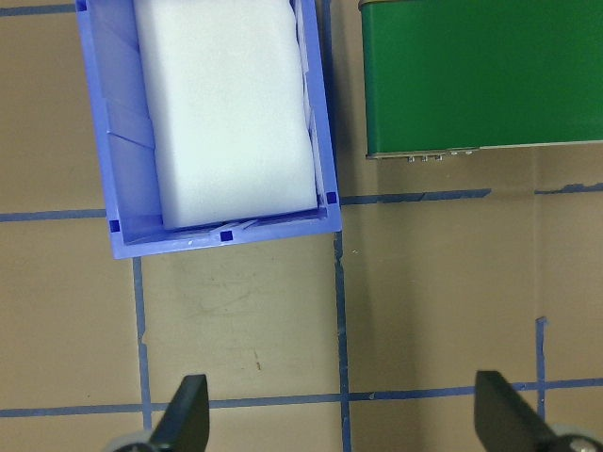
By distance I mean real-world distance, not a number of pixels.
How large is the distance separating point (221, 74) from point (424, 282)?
33.1 cm

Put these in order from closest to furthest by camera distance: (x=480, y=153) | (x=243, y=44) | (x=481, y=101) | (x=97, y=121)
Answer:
(x=97, y=121), (x=481, y=101), (x=243, y=44), (x=480, y=153)

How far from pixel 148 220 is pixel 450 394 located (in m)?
0.40

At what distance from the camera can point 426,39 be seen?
43.2 cm

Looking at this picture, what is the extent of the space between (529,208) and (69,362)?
0.58m

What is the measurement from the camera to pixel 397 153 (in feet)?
1.43

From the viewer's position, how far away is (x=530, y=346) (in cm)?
52.3

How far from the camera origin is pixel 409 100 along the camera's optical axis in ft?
1.43

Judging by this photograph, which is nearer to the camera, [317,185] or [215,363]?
[317,185]

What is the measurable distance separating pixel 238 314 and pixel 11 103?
36.5 centimetres

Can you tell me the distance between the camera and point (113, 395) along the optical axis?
53.0cm

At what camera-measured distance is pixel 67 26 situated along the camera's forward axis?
504 mm

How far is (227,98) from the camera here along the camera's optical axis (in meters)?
0.47

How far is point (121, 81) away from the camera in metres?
0.42

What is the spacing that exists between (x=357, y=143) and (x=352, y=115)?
0.03 meters

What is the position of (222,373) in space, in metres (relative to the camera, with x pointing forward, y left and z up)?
(0.527, 0.100, -0.178)

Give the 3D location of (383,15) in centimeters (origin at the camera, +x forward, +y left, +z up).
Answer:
(43.1, -7.8, 20.9)

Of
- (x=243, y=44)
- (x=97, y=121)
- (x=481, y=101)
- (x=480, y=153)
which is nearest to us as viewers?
(x=97, y=121)

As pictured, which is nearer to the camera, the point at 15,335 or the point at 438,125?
the point at 438,125

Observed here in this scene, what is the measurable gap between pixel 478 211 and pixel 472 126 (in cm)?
11.9

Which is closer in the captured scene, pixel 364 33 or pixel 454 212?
pixel 364 33

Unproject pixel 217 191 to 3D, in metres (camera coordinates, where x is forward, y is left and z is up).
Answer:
(0.476, 0.096, 0.038)

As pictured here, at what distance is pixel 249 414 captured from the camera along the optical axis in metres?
0.53
